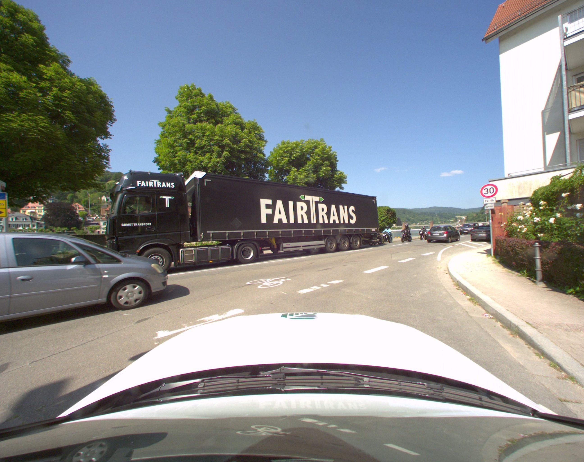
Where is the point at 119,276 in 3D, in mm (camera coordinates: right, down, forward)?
(-3549, 934, 4384)

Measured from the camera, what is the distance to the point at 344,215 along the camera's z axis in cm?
1500

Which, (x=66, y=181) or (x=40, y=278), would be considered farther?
(x=66, y=181)

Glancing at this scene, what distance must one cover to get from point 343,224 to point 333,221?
1.02 meters

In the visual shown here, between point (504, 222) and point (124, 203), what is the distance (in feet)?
46.3

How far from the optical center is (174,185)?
8791 millimetres

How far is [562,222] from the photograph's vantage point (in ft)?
18.6

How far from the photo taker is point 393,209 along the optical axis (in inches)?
1135

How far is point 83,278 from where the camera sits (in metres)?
4.01

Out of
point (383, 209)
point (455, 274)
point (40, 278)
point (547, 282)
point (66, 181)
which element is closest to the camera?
point (40, 278)

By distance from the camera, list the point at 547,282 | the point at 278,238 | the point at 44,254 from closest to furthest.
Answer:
1. the point at 44,254
2. the point at 547,282
3. the point at 278,238

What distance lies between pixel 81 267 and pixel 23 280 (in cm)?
68

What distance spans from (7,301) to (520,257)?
1059 cm

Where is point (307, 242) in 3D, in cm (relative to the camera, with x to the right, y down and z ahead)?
(69, 73, 1279)

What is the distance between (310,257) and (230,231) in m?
4.27

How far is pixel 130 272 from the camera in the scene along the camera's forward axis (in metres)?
4.62

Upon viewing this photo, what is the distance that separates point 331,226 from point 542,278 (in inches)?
386

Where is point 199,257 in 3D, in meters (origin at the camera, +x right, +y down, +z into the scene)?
(-4.00, 1.14, 9.08)

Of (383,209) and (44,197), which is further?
(383,209)

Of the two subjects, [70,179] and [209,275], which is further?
[70,179]

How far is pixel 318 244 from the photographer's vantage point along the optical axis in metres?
14.1

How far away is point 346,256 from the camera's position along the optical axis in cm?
1157

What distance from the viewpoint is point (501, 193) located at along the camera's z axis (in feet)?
29.9
